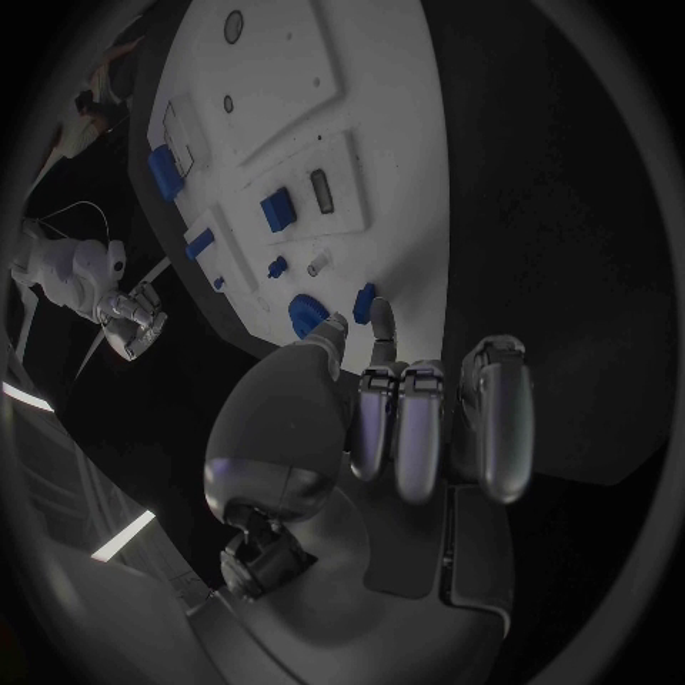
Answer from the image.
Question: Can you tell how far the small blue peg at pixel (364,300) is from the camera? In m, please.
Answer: 0.147 m.

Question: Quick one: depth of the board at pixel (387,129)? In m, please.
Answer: 0.078 m.

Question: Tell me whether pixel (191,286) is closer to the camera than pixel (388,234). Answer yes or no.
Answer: No.

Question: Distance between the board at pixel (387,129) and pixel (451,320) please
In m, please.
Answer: 0.119 m.

